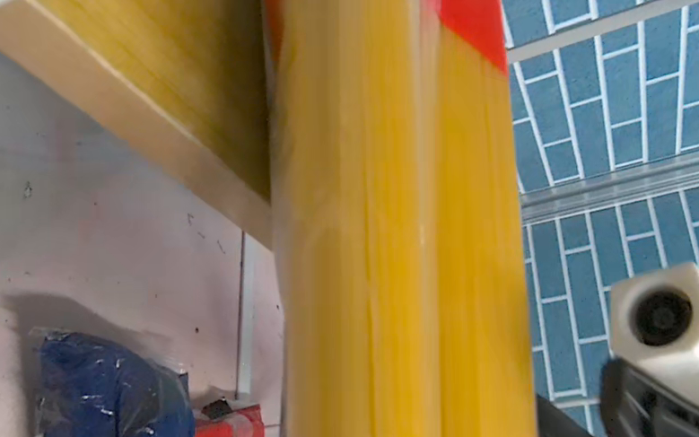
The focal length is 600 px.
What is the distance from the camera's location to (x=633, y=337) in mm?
183

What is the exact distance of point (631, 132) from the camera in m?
0.737

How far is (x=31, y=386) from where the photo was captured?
0.245 m

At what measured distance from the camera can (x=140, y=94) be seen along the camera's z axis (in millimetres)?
92

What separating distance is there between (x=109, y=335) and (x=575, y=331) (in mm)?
638

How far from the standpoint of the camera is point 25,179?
0.872 ft

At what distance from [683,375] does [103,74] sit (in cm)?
17.2

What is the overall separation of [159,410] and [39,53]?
19.7cm

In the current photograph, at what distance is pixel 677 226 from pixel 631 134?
0.443ft

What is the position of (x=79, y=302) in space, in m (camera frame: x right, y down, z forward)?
(-0.122, 0.038, 0.277)

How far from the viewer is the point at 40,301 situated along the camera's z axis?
0.850 feet

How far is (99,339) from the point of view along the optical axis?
240 mm

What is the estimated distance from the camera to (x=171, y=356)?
0.322 m

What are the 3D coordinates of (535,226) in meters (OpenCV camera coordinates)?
(0.264, 0.016, 0.847)

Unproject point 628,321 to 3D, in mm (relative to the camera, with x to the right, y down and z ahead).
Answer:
(89, 32, 187)

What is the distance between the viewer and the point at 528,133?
739mm
